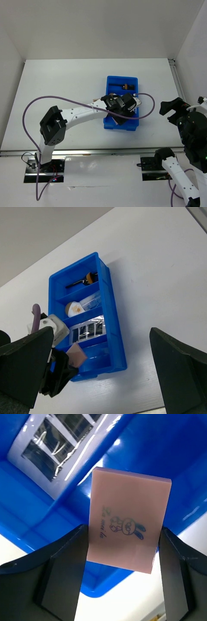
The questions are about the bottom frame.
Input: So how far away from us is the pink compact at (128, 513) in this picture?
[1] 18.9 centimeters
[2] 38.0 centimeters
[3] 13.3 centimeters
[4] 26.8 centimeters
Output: 3
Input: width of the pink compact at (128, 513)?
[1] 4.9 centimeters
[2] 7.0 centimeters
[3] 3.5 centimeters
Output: 1
